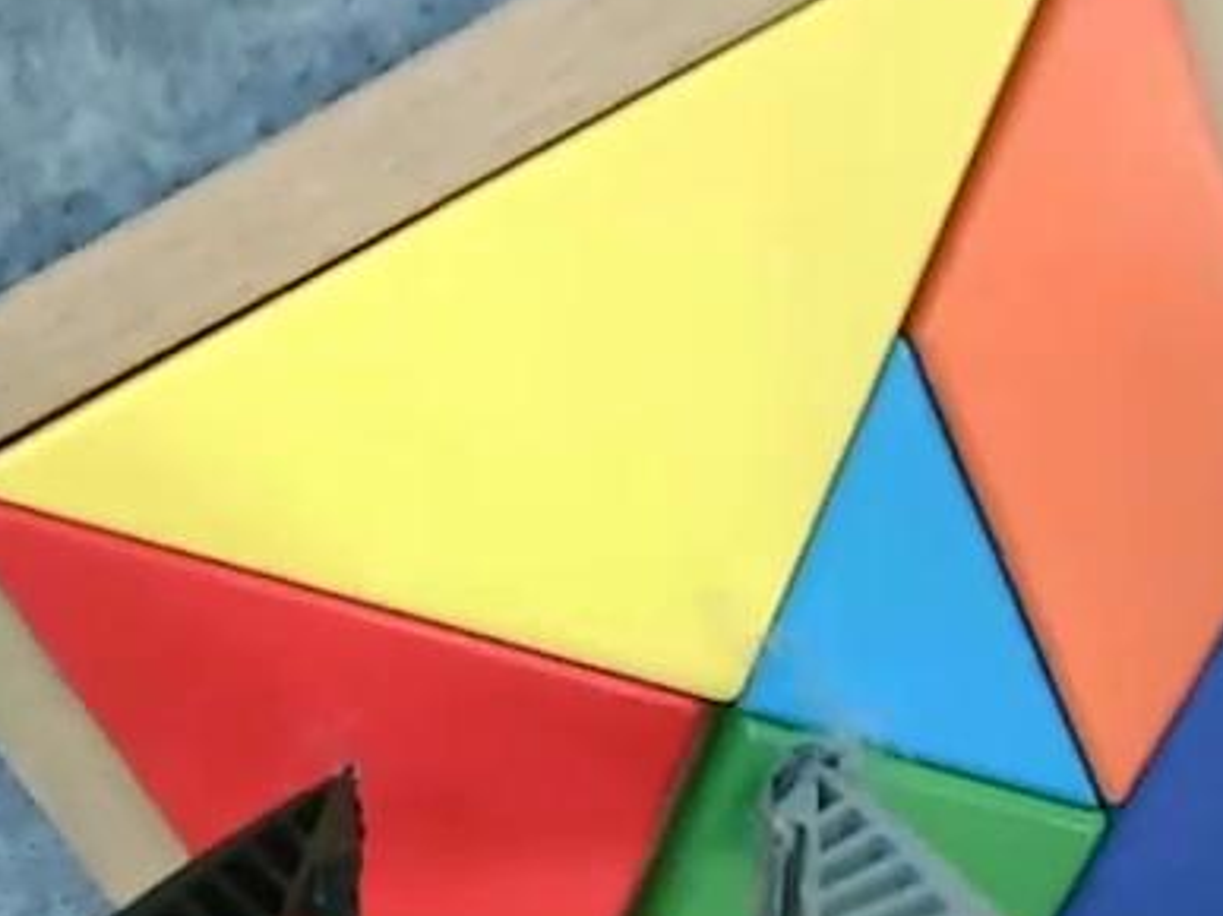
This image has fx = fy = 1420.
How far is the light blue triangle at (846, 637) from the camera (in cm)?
11.5
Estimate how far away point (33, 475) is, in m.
0.118
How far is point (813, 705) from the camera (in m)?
0.125
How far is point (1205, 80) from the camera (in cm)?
10.5
